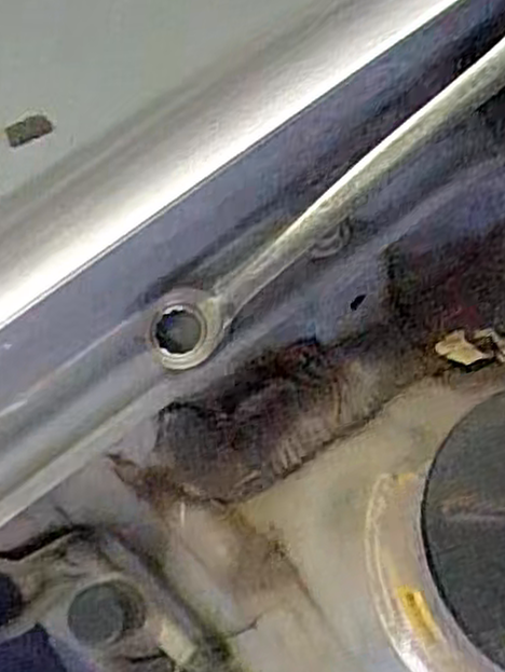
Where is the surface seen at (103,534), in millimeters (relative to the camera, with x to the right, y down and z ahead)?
(-58, 77, 319)

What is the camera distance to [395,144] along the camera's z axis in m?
0.280

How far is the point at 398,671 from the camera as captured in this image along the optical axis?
26.3 cm

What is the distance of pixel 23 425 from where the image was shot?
0.281m

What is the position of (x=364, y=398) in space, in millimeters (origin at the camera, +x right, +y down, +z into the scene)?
(40, 23, 306)

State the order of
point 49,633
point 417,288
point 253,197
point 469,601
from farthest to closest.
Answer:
point 49,633
point 417,288
point 253,197
point 469,601

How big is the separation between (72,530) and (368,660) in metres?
0.127

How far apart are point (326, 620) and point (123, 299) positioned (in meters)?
0.127

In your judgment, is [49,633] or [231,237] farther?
[49,633]

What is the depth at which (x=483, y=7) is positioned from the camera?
0.275 metres

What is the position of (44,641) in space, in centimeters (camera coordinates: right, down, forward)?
(-10.4, 15.3, 40.8)

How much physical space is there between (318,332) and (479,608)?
0.377 feet

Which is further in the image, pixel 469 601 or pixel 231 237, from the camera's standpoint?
pixel 231 237

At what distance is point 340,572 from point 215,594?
4.9 centimetres

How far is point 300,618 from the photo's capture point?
283 millimetres

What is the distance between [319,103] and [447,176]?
5.5cm

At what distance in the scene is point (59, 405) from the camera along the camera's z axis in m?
0.282

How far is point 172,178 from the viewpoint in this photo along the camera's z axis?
0.268 m

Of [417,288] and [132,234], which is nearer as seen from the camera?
[132,234]

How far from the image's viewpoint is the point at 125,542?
0.317m

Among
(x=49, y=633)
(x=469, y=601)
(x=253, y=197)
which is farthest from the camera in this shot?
(x=49, y=633)

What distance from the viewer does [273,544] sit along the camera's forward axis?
0.957ft

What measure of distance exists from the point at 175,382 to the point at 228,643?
9.8 cm
